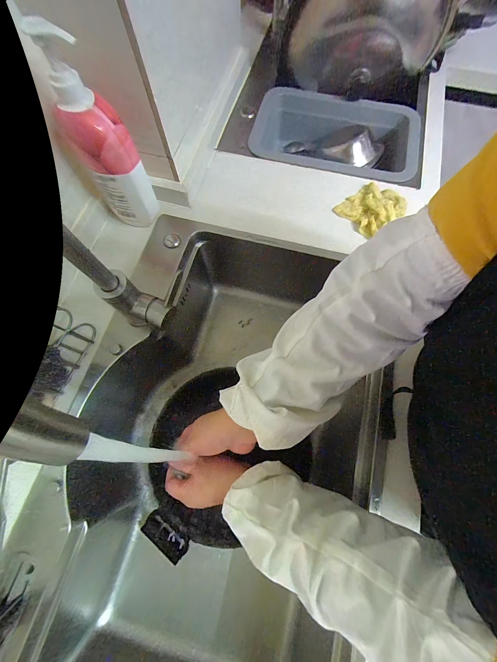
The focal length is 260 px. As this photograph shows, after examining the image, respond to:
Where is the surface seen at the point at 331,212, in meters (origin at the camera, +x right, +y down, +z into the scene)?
(0.169, -0.241, 0.529)

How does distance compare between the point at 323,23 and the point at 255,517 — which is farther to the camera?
the point at 323,23

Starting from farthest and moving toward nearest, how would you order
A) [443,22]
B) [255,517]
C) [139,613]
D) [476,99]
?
1. [476,99]
2. [443,22]
3. [139,613]
4. [255,517]

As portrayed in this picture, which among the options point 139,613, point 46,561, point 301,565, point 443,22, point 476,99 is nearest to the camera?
point 301,565

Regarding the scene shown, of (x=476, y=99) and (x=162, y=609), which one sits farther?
(x=476, y=99)

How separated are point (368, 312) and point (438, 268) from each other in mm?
57

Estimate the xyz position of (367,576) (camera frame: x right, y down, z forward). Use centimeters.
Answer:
(10.3, 21.1, 22.4)

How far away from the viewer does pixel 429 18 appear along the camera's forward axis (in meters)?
0.577

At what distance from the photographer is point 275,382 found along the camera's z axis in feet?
0.872

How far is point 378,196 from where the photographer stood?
513mm

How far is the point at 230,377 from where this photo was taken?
1.925ft

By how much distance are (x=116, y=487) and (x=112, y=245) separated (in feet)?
1.556

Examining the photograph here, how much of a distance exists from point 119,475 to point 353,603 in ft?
1.503

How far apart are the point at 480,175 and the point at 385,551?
310mm

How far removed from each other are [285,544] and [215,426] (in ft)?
0.456

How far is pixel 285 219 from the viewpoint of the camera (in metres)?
0.520

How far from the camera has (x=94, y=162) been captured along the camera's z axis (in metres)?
0.390

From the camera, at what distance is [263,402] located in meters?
0.273

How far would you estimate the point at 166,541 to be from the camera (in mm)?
497

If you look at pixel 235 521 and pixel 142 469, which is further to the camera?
pixel 142 469

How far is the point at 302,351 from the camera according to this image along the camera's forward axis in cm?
26.2

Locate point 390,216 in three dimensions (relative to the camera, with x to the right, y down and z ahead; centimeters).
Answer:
(26.7, -21.5, 48.9)

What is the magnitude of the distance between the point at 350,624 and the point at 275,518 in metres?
0.095
